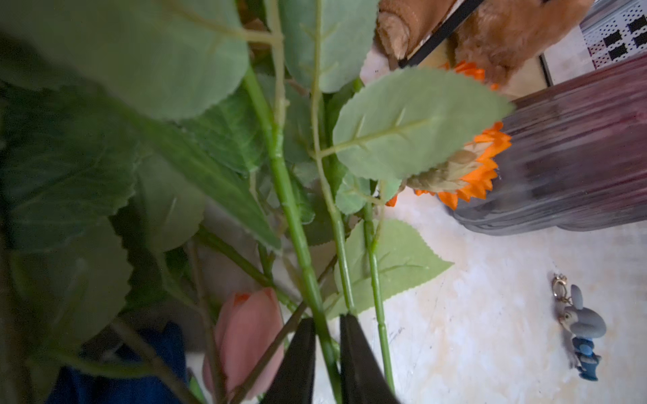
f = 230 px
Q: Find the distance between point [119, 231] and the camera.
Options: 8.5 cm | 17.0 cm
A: 8.5 cm
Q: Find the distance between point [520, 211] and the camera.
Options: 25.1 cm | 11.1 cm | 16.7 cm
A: 16.7 cm
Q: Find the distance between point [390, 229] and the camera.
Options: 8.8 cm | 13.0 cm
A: 13.0 cm
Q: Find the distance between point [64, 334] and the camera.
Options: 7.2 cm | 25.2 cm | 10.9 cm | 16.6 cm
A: 7.2 cm
